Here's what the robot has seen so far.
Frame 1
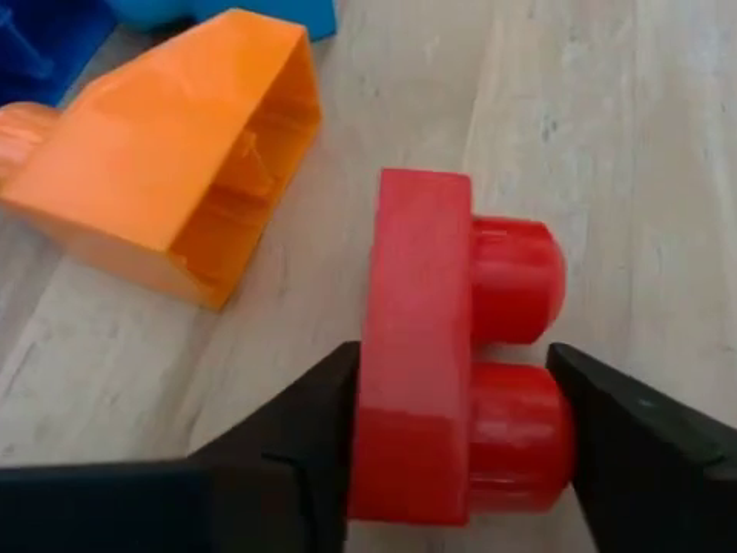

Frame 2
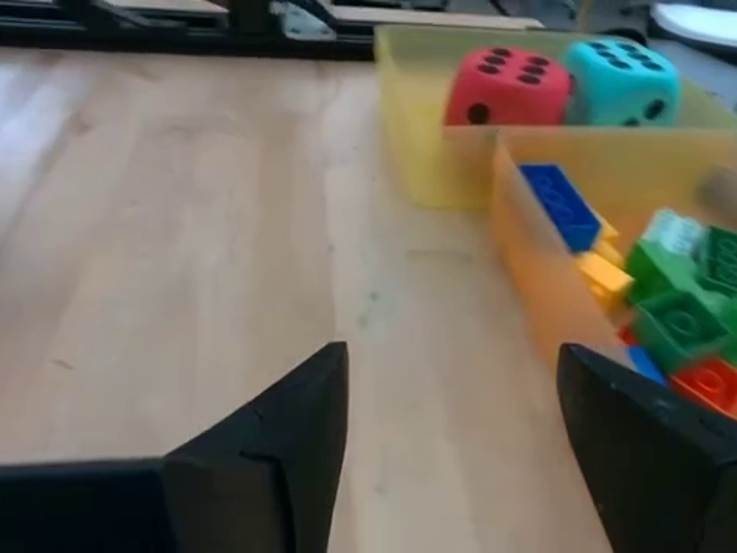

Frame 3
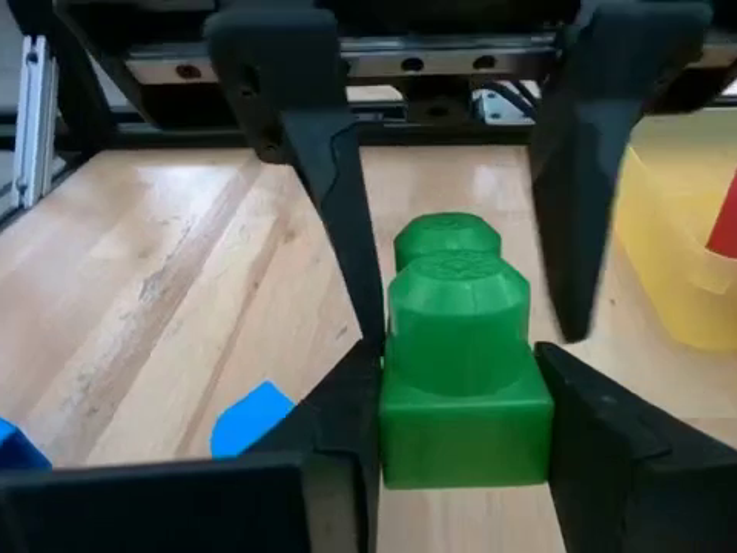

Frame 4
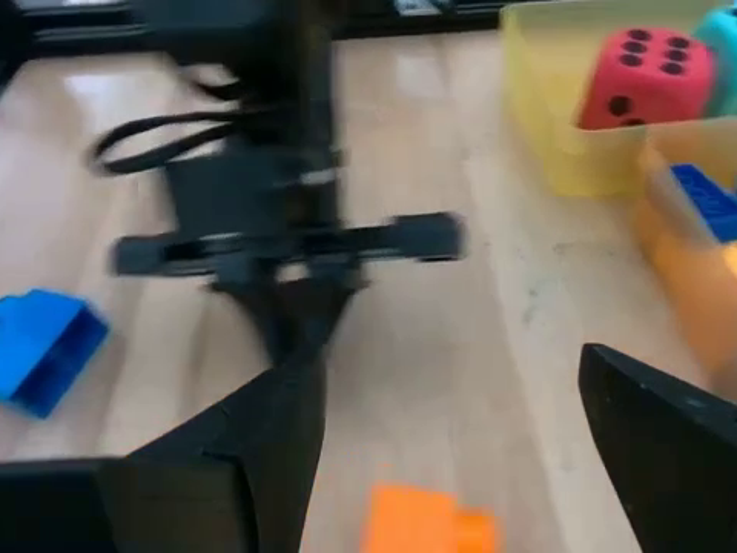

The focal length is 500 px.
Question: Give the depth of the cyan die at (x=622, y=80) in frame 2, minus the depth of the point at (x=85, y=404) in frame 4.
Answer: 51mm

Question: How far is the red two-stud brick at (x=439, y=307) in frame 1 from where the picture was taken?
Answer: Roughly 85mm

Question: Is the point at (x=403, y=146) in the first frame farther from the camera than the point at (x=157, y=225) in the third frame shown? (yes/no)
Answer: No

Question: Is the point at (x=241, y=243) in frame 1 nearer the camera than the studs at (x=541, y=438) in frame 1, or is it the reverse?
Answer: The studs at (x=541, y=438) in frame 1

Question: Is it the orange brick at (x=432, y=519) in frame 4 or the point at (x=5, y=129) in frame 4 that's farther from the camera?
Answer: The point at (x=5, y=129) in frame 4

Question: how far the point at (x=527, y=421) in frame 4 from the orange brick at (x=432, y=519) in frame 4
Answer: Roughly 81mm

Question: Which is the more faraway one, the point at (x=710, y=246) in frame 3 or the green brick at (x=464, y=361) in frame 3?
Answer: The point at (x=710, y=246) in frame 3

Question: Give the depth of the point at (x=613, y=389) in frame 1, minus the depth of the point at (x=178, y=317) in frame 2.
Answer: -194mm

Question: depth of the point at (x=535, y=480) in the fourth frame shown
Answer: Roughly 249mm

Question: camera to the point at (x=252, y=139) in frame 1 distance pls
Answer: Roughly 105mm

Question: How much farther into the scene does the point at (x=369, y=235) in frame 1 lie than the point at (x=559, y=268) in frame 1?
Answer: Roughly 27mm

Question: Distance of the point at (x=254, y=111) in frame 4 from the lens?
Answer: Roughly 234mm

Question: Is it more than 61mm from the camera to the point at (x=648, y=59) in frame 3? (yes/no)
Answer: Yes

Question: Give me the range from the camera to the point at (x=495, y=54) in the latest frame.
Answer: Roughly 495mm

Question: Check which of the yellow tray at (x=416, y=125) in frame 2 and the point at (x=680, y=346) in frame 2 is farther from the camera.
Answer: The yellow tray at (x=416, y=125) in frame 2

